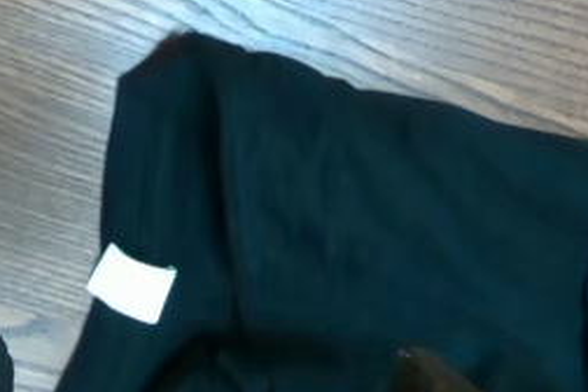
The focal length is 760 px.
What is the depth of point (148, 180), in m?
0.33
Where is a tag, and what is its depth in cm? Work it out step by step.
Pixel: (134, 285)
Edge pixels: (95, 271), (167, 299)
Size in the image = √((167 - 95)² + (299 - 271)²) = 77 px
Real size ≈ 3.4 cm
Distance = focal length · real size / size in the image = 760 · 3.4 / 77 = 33.6 cm
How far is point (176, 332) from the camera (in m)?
0.34
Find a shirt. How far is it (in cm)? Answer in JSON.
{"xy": [458, 267], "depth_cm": 35.6}
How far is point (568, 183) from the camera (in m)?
0.36
